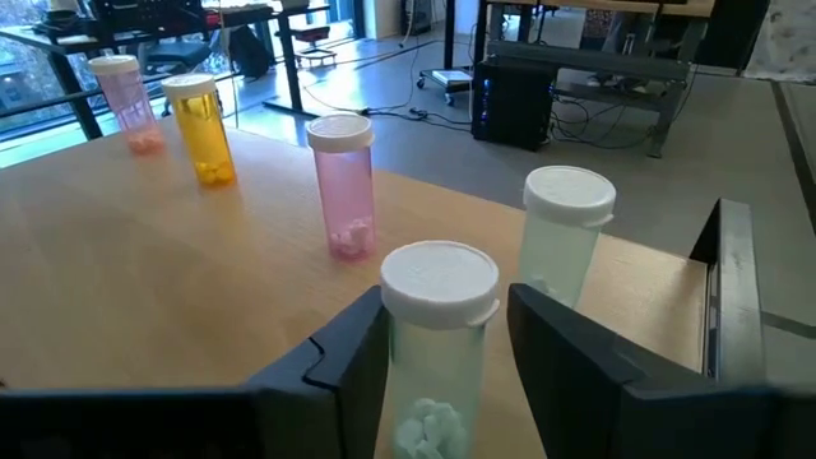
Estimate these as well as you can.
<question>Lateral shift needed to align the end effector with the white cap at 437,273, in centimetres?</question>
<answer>0.6 centimetres left</answer>
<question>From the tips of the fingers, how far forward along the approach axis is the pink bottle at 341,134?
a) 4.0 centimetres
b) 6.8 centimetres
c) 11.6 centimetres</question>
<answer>b</answer>
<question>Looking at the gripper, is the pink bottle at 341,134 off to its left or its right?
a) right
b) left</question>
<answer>b</answer>
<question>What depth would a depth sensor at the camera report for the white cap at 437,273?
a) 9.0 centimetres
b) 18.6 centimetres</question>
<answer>a</answer>
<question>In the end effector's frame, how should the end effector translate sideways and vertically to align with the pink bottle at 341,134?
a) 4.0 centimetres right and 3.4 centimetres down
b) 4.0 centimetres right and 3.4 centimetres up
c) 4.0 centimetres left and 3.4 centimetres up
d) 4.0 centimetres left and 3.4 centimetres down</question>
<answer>c</answer>
